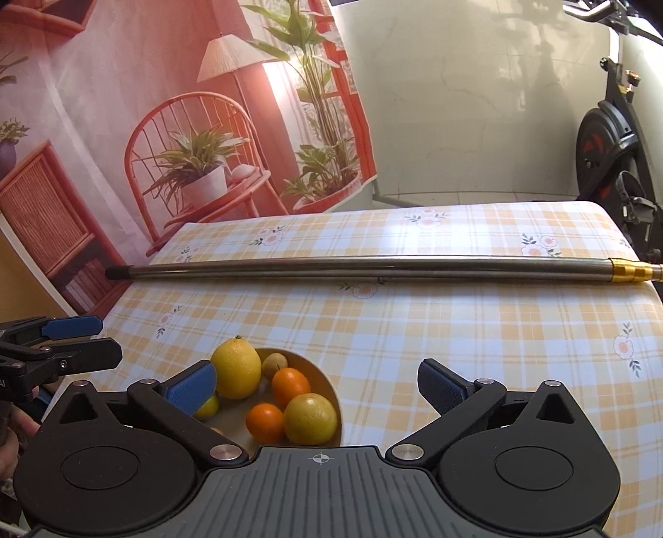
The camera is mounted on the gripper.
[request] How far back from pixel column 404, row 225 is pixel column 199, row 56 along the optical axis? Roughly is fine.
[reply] 17 cm.
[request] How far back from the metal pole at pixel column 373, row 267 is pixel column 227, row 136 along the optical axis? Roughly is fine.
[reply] 43 cm.
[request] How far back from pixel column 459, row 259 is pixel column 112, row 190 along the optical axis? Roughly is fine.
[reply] 32 cm.
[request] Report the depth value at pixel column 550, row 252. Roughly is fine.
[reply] 33 cm.
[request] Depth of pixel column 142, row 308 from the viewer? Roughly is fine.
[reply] 51 cm.
